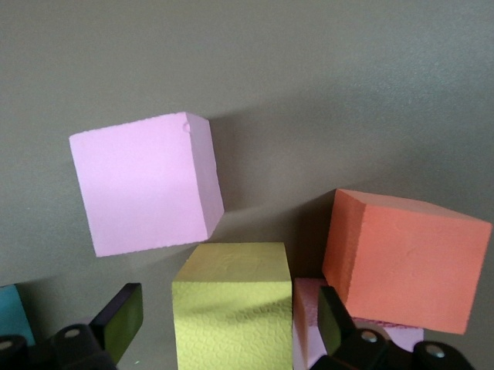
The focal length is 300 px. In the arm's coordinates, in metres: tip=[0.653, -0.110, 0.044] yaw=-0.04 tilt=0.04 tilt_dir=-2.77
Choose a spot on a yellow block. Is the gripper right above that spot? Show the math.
Yellow block: pixel (231, 304)
Going straight down, the gripper lands at: (230, 301)
Offset right in the image: about 0.002 m
Offset up in the image: about 0.005 m
Image right, in the arm's axes = (cos(yaw), sin(yaw)) = (cos(-0.04), sin(-0.04)) = (0.999, -0.040)
Image up, in the arm's axes = (-sin(yaw), cos(yaw)) = (0.040, 0.999)
Move = offset right * image right + offset up * image up = 0.002 * (0.999, -0.040) + 0.005 * (0.040, 0.999) = (0.002, 0.005) m
Goal = tip + move = (0.653, -0.110) + (0.002, 0.005) = (0.655, -0.105) m
Distance to move = sqrt(0.002^2 + 0.005^2) = 0.005 m
Lined up (within 0.02 m)? 0.005 < 0.02, so yes
